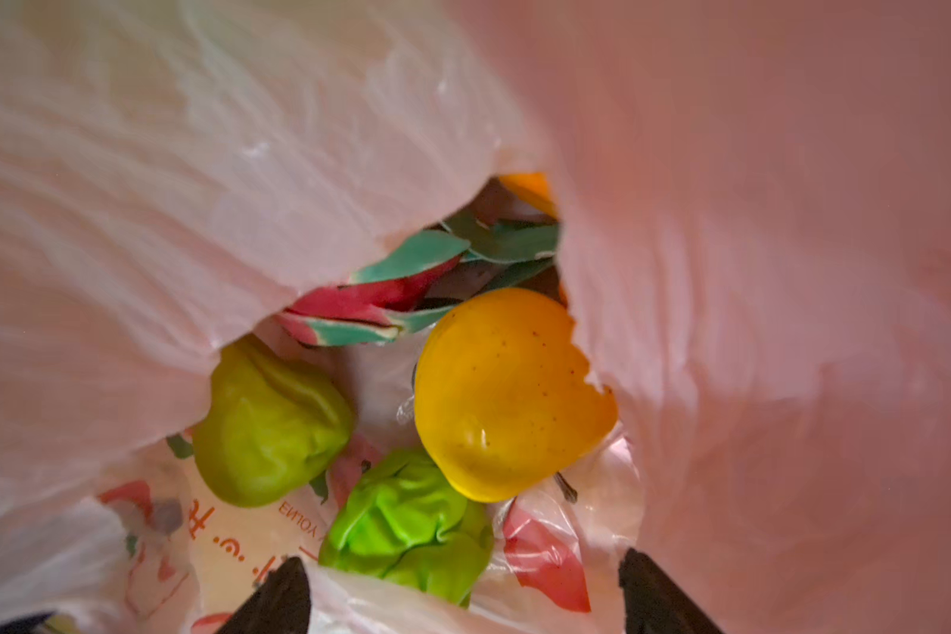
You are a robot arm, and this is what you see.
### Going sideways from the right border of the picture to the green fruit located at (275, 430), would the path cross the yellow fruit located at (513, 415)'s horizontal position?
yes

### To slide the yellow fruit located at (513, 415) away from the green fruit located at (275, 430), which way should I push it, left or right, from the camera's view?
right

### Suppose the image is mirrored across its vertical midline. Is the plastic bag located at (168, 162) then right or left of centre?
right

